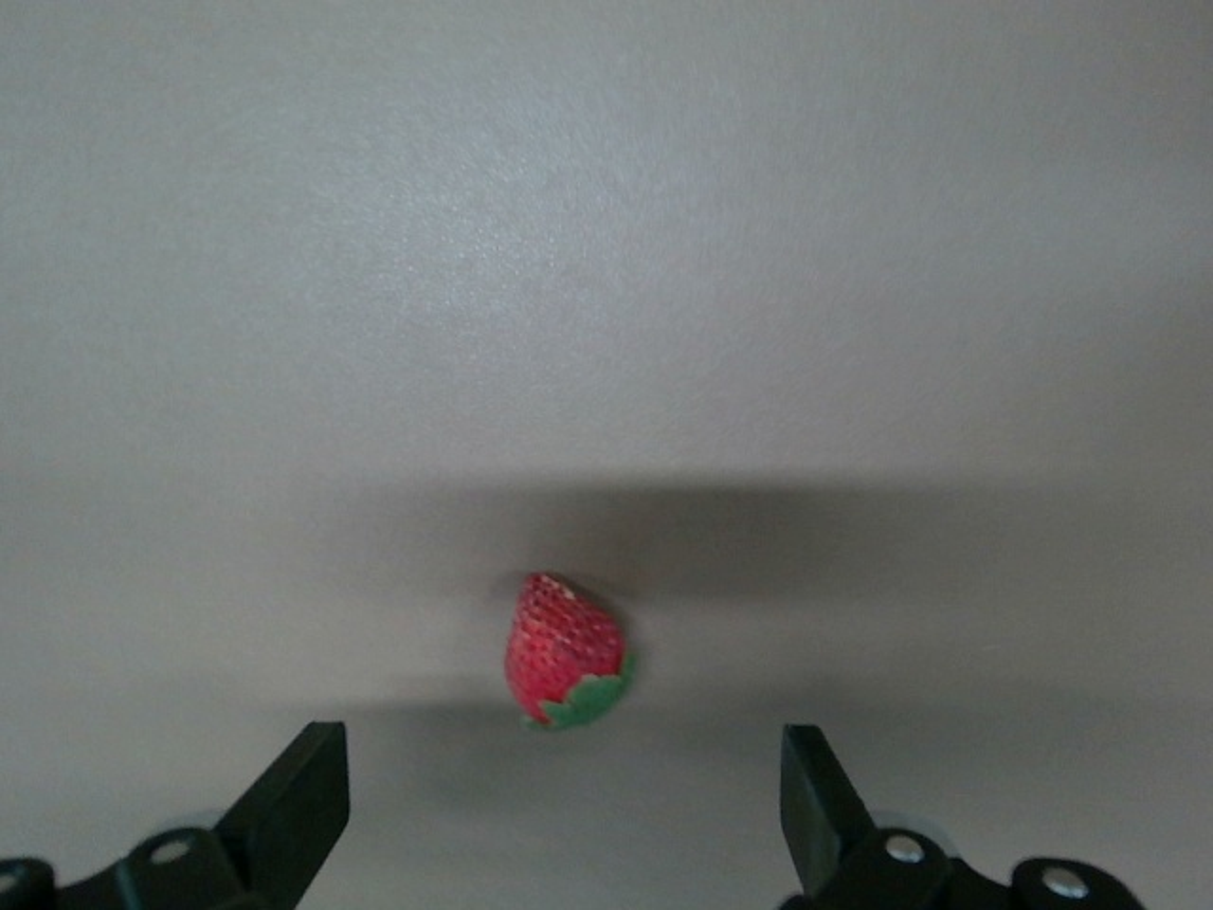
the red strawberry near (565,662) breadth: 30 millimetres
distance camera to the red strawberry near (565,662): 170 millimetres
